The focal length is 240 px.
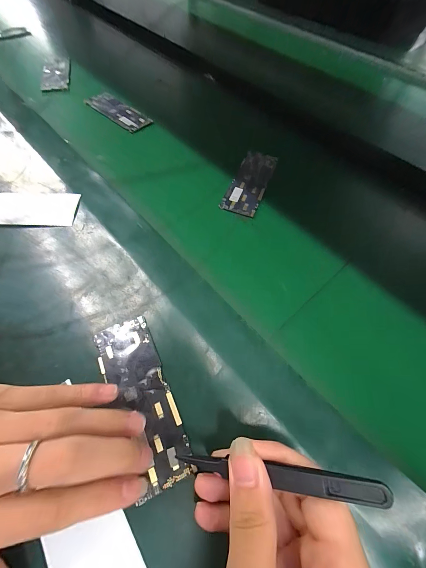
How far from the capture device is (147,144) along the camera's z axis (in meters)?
0.371

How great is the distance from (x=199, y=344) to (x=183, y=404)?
0.049 metres

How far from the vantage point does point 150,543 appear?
151mm

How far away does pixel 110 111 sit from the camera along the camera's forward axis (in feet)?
1.269

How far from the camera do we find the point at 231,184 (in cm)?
31.2

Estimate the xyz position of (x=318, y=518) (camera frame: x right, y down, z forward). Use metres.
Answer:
(0.049, 0.109, 0.112)

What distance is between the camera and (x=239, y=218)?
0.975ft

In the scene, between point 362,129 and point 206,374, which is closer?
point 206,374

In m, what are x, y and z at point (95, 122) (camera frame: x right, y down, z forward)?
(-0.183, -0.251, 0.376)

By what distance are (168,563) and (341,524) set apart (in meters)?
0.113

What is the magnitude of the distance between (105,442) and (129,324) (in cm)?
9.5

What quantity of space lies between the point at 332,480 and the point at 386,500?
2.2 cm

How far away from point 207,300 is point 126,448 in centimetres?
12.7

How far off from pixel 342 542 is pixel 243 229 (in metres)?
0.271

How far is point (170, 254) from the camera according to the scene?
25.4 cm

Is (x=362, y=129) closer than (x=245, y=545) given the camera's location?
No

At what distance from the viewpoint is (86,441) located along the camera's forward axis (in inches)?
5.14

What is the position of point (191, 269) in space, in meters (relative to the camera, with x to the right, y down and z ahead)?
(-0.022, -0.015, 0.247)

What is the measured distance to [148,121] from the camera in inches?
14.61

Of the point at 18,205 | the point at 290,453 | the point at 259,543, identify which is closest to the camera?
the point at 259,543

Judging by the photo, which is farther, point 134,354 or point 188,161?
point 188,161

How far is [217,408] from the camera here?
0.610 ft

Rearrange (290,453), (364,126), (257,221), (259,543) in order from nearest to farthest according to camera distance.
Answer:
(259,543) → (290,453) → (257,221) → (364,126)
